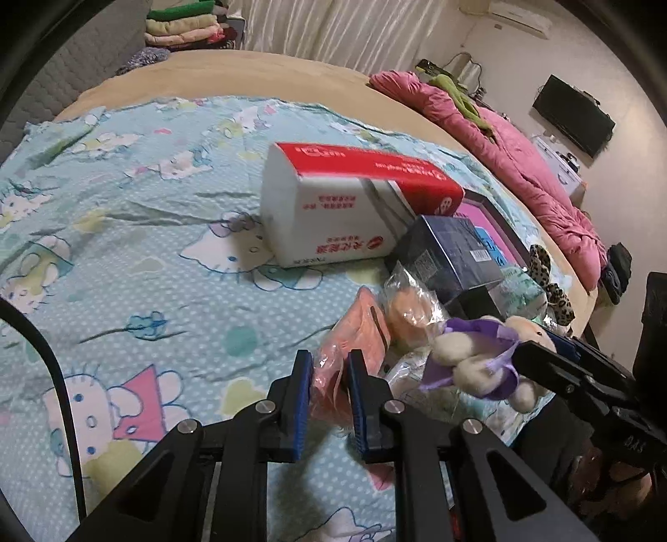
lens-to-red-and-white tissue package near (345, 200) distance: 17.4 cm
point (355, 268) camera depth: 23.2 cm
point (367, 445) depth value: 6.0 cm
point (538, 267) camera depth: 22.4 cm
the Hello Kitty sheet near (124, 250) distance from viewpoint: 16.0 cm
